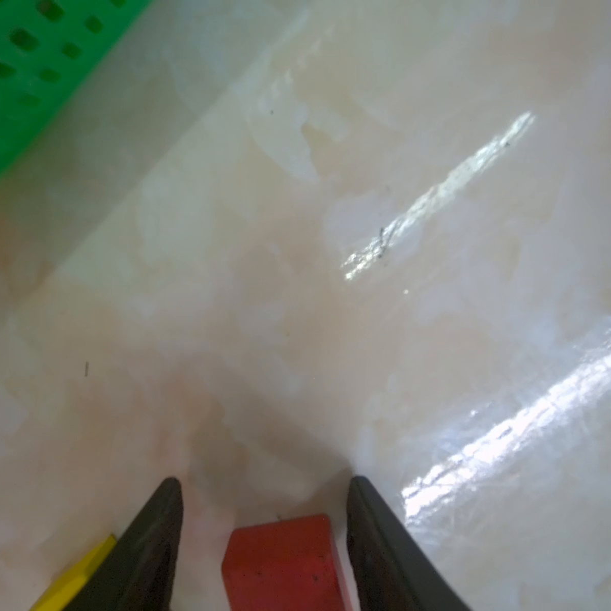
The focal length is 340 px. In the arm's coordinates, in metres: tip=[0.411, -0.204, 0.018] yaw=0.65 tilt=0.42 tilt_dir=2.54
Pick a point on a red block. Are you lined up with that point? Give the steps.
Red block: at (279, 560)
Going straight down, the gripper lands at: (271, 481)
Error right in the picture ≈ 0.004 m
Error up in the picture ≈ -0.012 m
Picture right, in the arm's axes = (cos(yaw), sin(yaw)) = (cos(0.65), sin(0.65)) = (0.796, 0.605)
Picture up, in the arm's axes = (-sin(yaw), cos(yaw)) = (-0.605, 0.796)
Move = error right × picture right + error up × picture up = 0.004 × (0.796, 0.605) + (-0.012) × (-0.605, 0.796) = (0.010, -0.007) m
New position = tip + move = (0.411, -0.204) + (0.010, -0.007) = (0.421, -0.211) m
Distance to move = √(0.010² + (-0.007)²) = 0.012 m
Lined up (within 0.02 m)? 0.012 < 0.02, so yes
